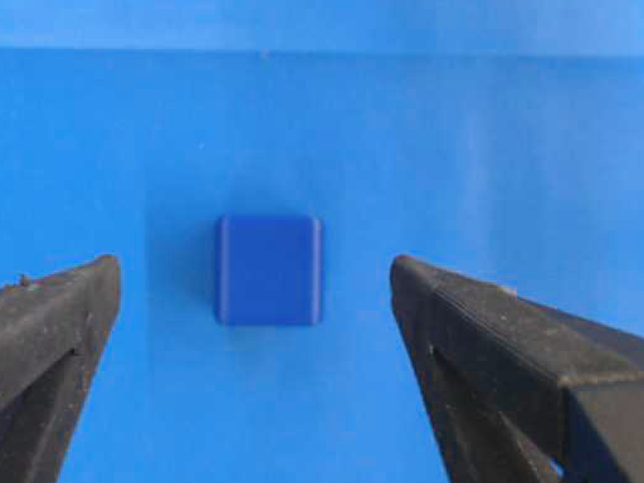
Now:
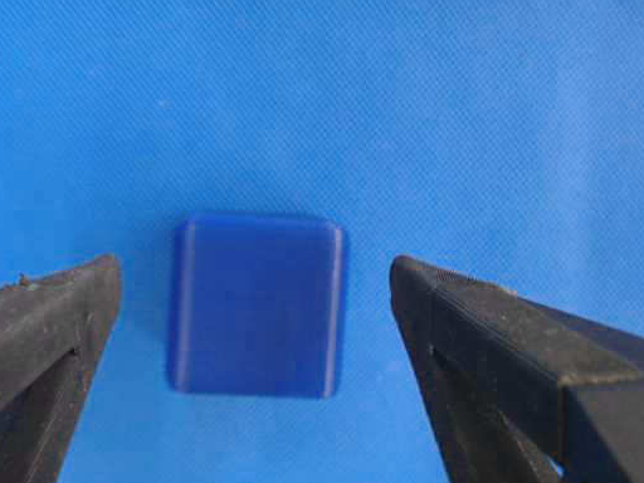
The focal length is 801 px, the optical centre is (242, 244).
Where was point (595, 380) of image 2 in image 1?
on the gripper
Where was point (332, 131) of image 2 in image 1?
[314, 165]
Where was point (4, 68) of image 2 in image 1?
[102, 134]
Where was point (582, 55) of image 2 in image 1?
[476, 108]
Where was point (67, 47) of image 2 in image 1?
[141, 118]
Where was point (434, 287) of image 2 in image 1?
on the gripper
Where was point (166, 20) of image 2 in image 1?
[204, 99]
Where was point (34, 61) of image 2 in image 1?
[120, 128]
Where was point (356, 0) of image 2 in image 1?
[325, 80]
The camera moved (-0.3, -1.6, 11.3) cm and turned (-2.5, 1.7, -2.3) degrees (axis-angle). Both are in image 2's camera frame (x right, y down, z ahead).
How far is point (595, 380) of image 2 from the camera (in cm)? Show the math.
Match in image 1: it moves with the camera, so can't triangulate
Depth by eye: about 9.2 cm
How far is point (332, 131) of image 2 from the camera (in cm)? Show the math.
Match in image 1: (314, 165)
Lens distortion: small
With the camera's turn undone = (314, 165) rotated by (2.5, -1.7, 2.3) degrees = (294, 132)
Shift in x = 294 - 332 = -38 px
Pixels from centre = 294 - 242 = 52 px
Depth = (focal length * move right - pixels from centre * move ahead) / shift = (801 * (-0.3) - 52 * 11.3) / (-38) = (-240.3 - 587.6) / (-38) = -827.9 / (-38) = 21.8 cm
